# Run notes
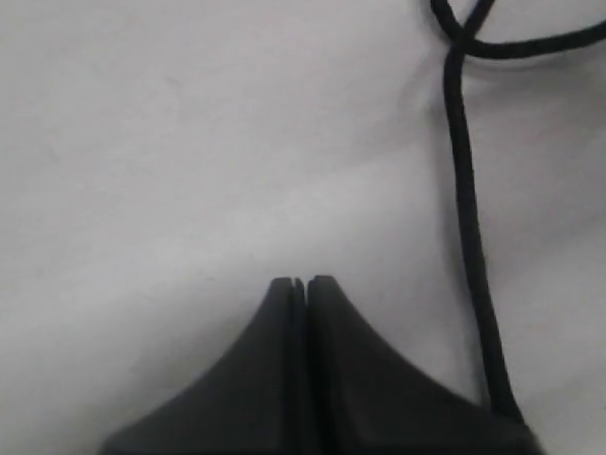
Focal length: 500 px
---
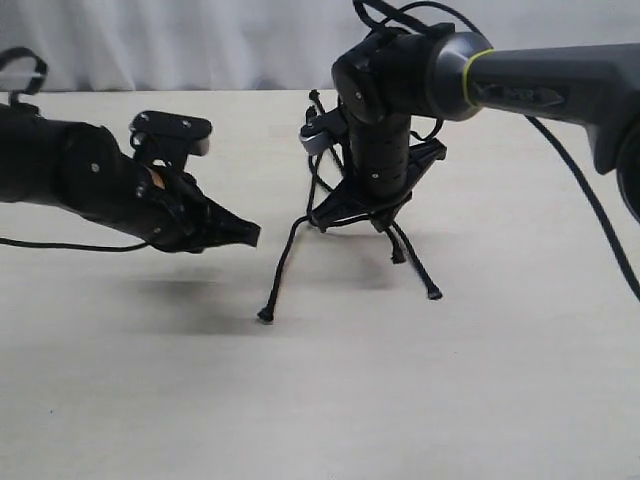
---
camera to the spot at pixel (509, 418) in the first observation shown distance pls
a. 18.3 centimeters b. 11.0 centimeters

a. 18.3 centimeters

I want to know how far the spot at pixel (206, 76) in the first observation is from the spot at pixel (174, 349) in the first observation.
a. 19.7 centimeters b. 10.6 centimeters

b. 10.6 centimeters

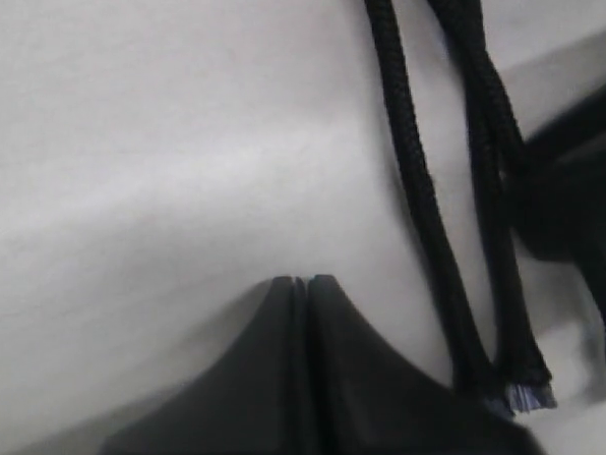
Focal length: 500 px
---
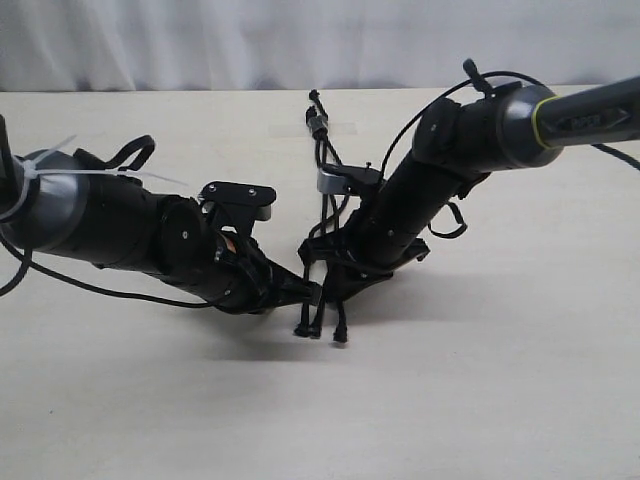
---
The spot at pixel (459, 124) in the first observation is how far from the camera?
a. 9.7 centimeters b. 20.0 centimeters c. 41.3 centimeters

b. 20.0 centimeters

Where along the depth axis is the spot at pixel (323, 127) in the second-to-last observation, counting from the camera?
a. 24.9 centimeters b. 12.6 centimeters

b. 12.6 centimeters

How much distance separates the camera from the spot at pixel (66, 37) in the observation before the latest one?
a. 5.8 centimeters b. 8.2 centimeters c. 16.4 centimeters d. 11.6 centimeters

d. 11.6 centimeters

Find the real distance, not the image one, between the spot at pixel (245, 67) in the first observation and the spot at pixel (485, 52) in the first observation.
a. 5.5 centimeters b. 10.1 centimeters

b. 10.1 centimeters

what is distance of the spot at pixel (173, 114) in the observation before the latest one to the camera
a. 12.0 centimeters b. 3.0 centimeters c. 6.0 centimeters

a. 12.0 centimeters

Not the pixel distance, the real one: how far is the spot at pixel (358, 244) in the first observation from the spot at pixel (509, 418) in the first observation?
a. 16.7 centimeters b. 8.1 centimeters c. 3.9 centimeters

b. 8.1 centimeters

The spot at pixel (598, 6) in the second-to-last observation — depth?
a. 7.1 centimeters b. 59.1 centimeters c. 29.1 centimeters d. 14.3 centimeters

d. 14.3 centimeters

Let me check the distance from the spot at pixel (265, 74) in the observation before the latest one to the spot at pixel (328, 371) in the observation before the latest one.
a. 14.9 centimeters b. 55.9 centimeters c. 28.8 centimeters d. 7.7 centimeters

d. 7.7 centimeters

